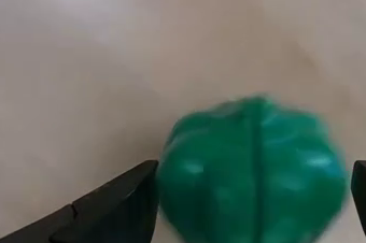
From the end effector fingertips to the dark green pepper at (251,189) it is 2.8cm.
